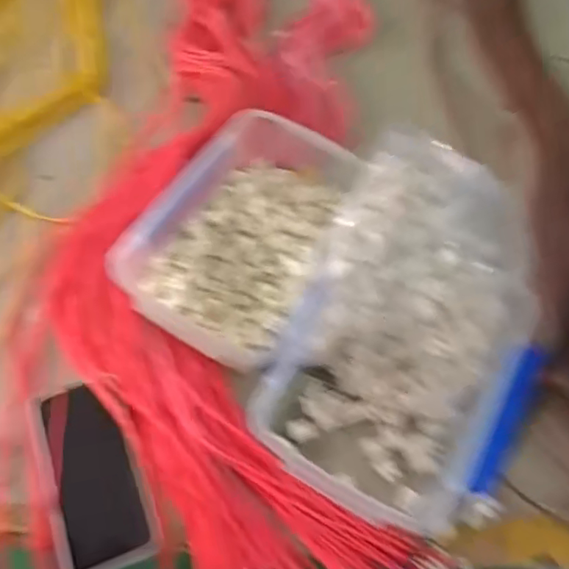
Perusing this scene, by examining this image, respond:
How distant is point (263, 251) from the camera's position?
57.0cm

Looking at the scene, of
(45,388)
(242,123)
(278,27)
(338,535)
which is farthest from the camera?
(278,27)

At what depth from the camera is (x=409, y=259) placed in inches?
21.05

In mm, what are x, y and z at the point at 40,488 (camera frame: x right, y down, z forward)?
(-209, 175, 495)

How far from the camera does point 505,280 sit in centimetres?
54.0

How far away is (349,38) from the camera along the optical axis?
79.9cm

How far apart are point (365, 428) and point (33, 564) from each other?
30.8 cm

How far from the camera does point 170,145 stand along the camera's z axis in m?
0.662

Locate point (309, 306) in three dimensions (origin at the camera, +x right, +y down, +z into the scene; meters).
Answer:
(0.022, 0.019, 0.517)

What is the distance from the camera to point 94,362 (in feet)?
1.783

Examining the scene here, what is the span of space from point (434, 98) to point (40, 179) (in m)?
0.513

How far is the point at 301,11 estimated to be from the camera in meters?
0.768

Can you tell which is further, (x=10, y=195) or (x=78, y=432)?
(x=10, y=195)

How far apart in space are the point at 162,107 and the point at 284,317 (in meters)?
0.327

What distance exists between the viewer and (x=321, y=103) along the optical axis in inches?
28.61

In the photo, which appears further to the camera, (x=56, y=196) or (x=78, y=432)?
(x=56, y=196)

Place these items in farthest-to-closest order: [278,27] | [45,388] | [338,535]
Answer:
[278,27]
[45,388]
[338,535]

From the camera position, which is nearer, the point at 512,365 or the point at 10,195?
the point at 512,365

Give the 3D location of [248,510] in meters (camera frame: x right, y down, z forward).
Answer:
(-0.030, 0.192, 0.489)

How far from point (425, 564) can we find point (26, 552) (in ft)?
1.094

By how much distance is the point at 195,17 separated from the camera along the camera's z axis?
2.502ft

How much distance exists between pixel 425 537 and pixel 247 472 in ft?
0.526

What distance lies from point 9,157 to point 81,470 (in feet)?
1.218
